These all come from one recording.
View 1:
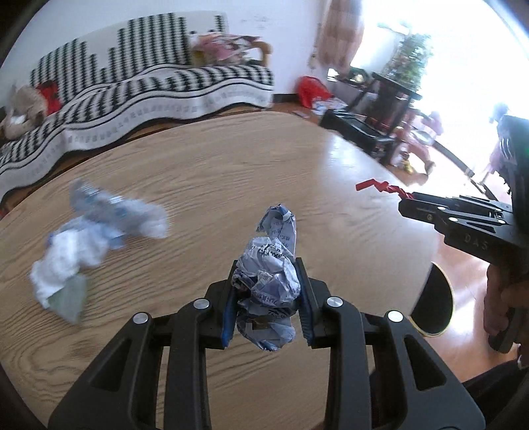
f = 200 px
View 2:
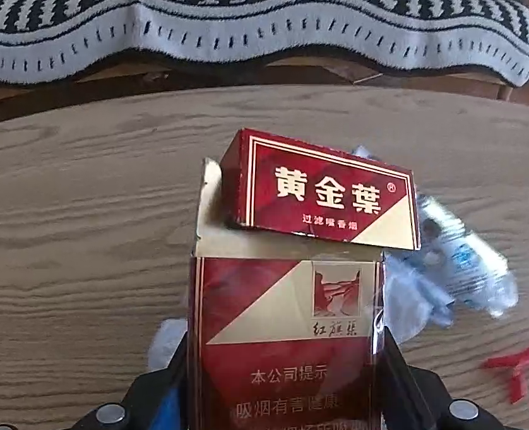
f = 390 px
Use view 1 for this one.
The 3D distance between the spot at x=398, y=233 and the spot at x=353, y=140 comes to 95.2 cm.
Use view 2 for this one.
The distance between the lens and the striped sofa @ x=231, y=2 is 71.9 cm.
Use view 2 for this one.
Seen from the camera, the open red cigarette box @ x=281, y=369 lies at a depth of 9.1 cm.
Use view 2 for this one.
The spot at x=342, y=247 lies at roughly 9.8 cm from the camera.
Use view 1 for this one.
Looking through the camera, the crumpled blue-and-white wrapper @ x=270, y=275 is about 8.6 cm away.
